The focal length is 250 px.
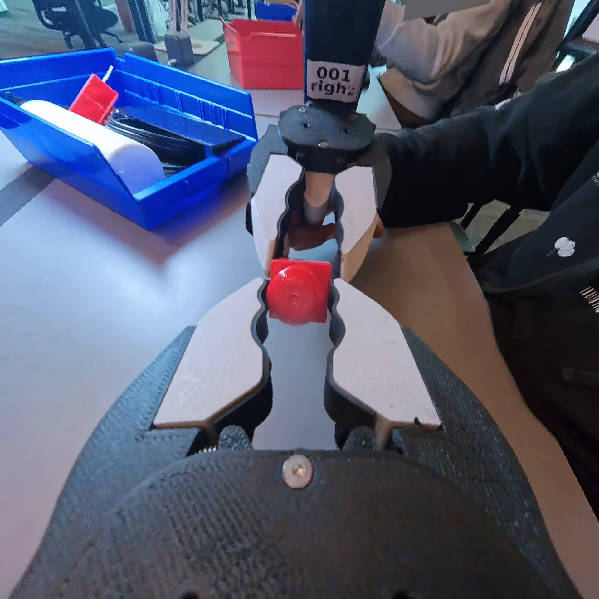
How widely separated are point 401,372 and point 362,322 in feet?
0.081

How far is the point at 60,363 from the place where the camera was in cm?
20.6

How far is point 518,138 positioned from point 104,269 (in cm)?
48.9

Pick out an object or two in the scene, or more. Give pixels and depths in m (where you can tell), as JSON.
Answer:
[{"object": "grey table", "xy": [97, 291], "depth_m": 0.250}, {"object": "blue bin", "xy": [81, 155], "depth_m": 0.247}, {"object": "white roll", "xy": [97, 136]}, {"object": "small red box", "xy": [94, 97], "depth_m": 0.356}, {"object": "red toy block", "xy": [296, 294], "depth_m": 0.113}]

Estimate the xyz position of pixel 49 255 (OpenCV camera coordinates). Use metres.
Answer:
(-0.269, -0.047, 0.271)

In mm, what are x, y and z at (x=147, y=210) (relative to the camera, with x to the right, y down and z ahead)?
(-167, -98, 276)

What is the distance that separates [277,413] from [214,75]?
0.895 m

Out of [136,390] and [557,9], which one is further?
[557,9]

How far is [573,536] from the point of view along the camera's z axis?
0.549 feet

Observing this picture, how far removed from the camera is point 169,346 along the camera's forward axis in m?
0.084

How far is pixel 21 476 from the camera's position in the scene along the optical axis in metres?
0.162

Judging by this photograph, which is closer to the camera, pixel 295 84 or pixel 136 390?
pixel 136 390

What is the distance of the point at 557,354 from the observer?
8.24 inches

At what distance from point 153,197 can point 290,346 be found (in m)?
0.217

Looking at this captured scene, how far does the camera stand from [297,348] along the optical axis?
23.2 centimetres

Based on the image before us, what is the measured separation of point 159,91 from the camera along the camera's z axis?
0.397 meters

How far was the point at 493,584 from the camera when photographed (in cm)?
3.8

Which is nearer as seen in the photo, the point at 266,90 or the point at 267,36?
the point at 267,36
